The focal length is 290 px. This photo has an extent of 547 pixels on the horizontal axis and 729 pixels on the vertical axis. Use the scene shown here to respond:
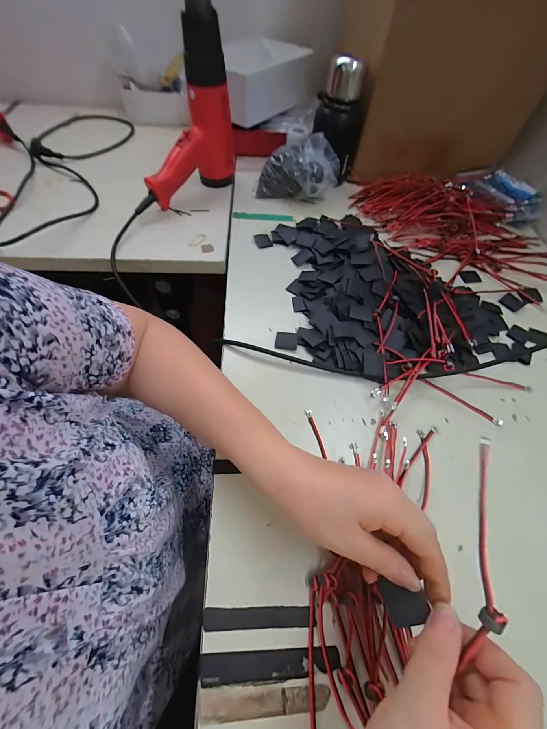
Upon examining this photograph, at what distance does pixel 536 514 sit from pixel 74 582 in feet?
1.391

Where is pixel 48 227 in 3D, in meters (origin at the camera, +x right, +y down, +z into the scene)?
(-0.371, -0.224, 0.480)

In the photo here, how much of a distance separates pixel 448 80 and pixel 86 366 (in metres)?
0.679

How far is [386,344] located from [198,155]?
1.546ft

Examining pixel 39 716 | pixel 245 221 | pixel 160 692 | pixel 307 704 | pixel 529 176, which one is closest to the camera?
pixel 39 716

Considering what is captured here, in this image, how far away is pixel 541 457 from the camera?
338 millimetres

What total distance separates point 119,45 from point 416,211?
67.8 centimetres

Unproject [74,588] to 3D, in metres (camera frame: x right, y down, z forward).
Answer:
(-0.124, 0.141, 0.171)

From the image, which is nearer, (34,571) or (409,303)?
(34,571)

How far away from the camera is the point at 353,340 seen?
1.262ft

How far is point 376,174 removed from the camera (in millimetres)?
623

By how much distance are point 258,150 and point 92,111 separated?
1.550ft

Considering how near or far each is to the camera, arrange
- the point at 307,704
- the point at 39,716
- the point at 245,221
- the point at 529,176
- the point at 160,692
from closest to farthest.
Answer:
the point at 39,716 → the point at 307,704 → the point at 160,692 → the point at 245,221 → the point at 529,176

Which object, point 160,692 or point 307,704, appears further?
point 160,692

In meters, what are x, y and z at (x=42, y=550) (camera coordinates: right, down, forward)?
(-0.137, 0.111, 0.163)

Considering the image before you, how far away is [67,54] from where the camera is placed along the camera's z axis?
708 millimetres

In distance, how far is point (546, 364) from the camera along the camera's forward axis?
0.411m

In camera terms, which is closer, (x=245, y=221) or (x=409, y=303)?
(x=409, y=303)

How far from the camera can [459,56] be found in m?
0.466

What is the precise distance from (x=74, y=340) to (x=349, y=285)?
0.344 meters

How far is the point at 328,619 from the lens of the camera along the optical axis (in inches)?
9.61

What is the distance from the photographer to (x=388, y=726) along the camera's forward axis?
0.508 ft

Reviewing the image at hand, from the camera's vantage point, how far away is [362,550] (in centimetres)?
19.4
